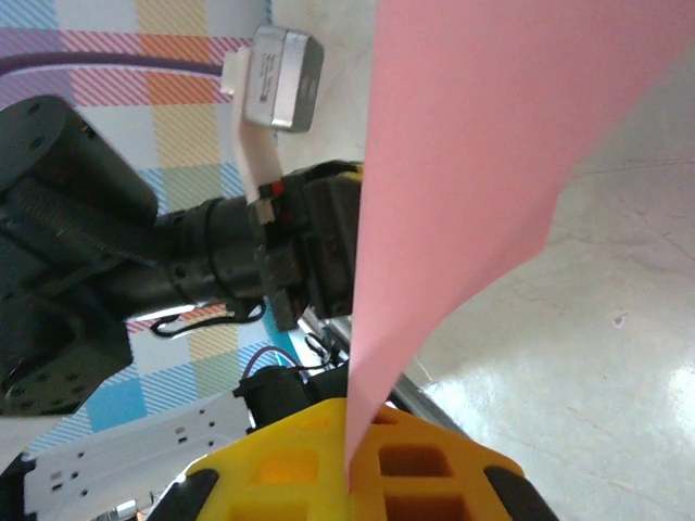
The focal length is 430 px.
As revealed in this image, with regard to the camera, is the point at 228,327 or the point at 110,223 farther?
the point at 228,327

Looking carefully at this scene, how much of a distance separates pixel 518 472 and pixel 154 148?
643 millimetres

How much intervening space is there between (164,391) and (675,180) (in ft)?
2.54

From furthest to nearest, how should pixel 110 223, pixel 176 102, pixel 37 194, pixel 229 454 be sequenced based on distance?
1. pixel 176 102
2. pixel 110 223
3. pixel 37 194
4. pixel 229 454

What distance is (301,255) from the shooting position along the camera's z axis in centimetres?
18.8

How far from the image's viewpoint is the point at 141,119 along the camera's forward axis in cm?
58.0

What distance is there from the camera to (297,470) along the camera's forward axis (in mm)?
72

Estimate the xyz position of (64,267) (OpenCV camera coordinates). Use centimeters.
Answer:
(-12.5, 0.2, 19.0)

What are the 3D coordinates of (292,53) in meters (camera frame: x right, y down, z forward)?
(-0.022, -0.092, 0.187)

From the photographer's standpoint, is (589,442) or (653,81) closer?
(653,81)

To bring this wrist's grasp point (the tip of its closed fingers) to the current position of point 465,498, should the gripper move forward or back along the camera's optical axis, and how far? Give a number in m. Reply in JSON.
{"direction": "back", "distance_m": 0.036}

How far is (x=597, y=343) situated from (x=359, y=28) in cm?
32.8

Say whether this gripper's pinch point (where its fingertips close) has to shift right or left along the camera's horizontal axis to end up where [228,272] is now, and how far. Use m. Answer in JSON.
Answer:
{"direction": "left", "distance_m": 0.058}

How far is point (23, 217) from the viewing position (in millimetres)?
163

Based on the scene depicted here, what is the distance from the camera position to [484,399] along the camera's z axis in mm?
337

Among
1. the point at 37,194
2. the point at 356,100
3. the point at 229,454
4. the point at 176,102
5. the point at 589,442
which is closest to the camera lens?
the point at 229,454

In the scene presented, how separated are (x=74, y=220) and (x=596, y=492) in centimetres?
32.3

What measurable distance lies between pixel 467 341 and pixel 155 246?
0.24 meters

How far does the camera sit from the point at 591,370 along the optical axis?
25.0 centimetres

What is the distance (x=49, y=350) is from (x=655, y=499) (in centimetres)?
32.6

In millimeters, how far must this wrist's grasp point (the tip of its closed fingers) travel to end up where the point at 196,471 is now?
38

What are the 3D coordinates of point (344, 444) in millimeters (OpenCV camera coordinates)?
(0, 30, 70)

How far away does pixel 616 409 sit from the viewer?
0.24 metres

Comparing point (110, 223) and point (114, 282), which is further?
point (114, 282)

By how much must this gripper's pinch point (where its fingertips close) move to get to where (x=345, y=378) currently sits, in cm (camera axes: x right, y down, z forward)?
(0.2, 10.1, 40.7)

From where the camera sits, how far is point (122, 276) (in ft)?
0.71

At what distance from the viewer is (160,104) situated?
584 millimetres
